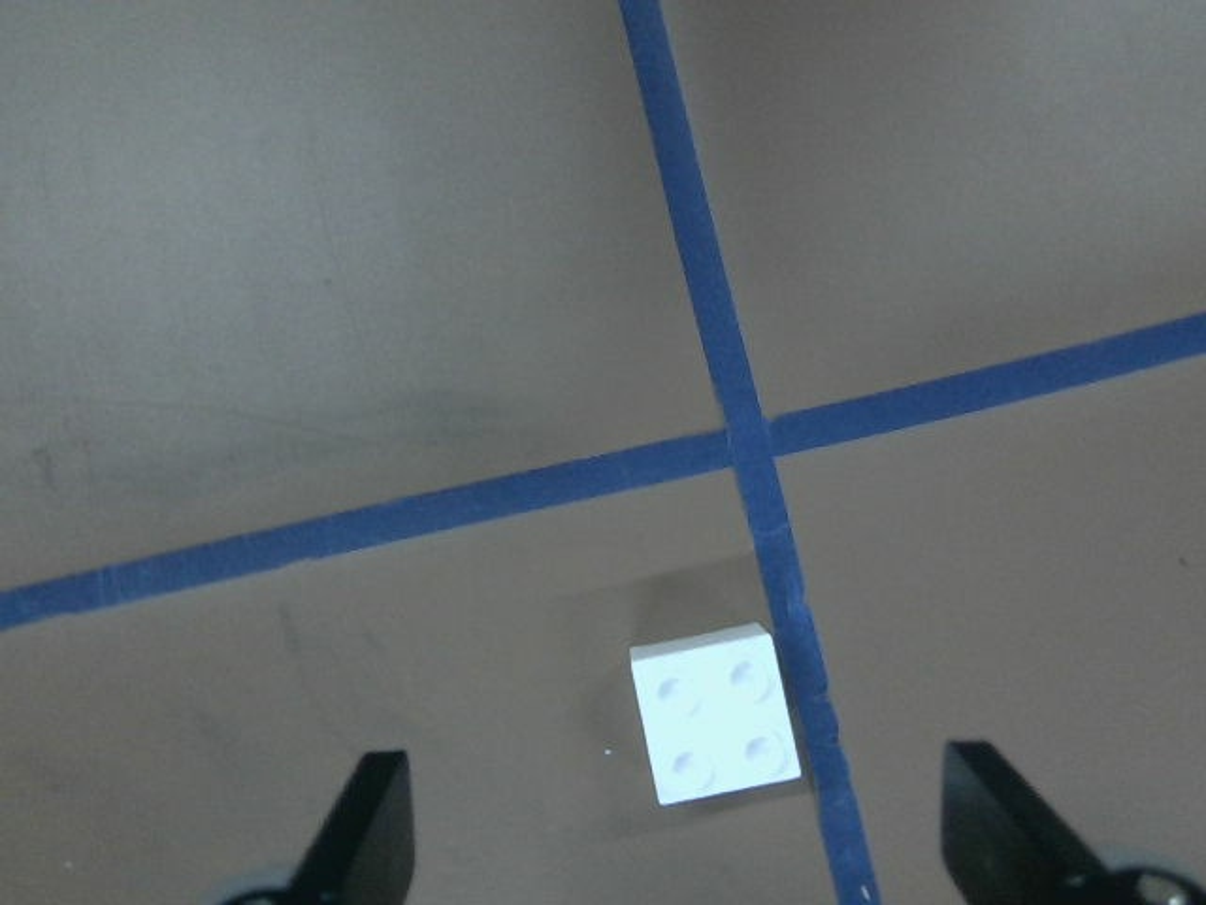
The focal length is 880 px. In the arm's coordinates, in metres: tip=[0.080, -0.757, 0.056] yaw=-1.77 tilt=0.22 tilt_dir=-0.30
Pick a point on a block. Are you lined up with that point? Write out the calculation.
Block: pixel (709, 689)
Spot straight below the gripper: (657, 728)
Offset right in the image ≈ 0.013 m
Offset up in the image ≈ 0.008 m
Image right, in the arm's axes = (cos(yaw), sin(yaw)) = (cos(-1.77), sin(-1.77)) = (-0.198, -0.980)
Image up, in the arm's axes = (-sin(yaw), cos(yaw)) = (0.980, -0.198)
Move = offset right * image right + offset up * image up = 0.013 * (-0.198, -0.980) + 0.008 * (0.980, -0.198) = (0.005, -0.014) m
Goal = tip + move = (0.080, -0.757) + (0.005, -0.014) = (0.085, -0.771) m
Length of the move = sqrt(0.005^2 + (-0.014)^2) = 0.015 m
Lined up (within 0.02 m)? 0.015 < 0.02, so yes
